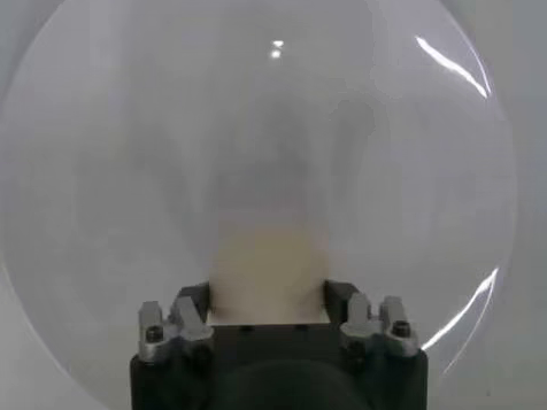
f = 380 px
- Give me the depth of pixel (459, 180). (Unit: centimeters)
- ~26.2 cm.
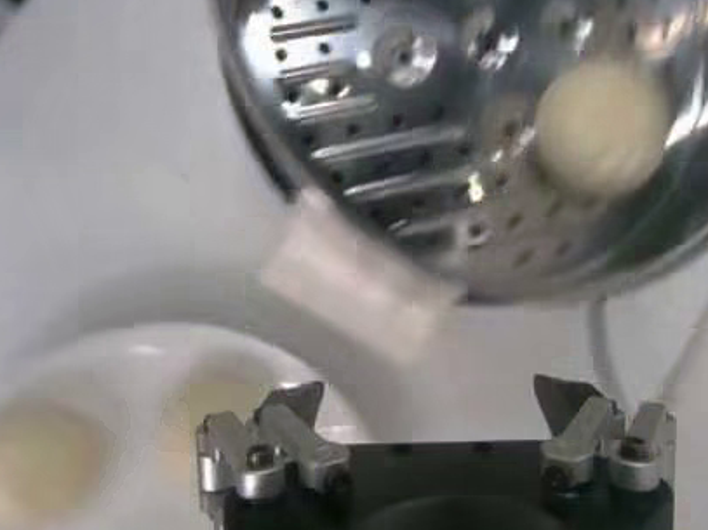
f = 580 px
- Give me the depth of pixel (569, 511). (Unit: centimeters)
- ~13.2 cm.
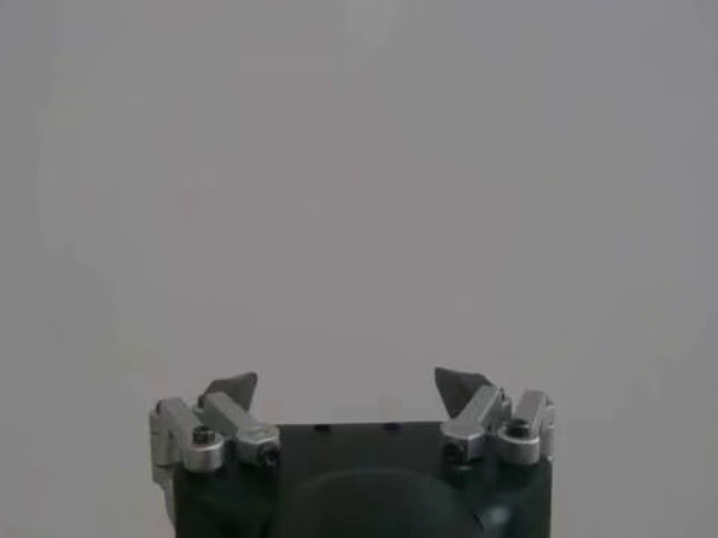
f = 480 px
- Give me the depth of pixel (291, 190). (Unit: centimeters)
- ~43.8 cm.
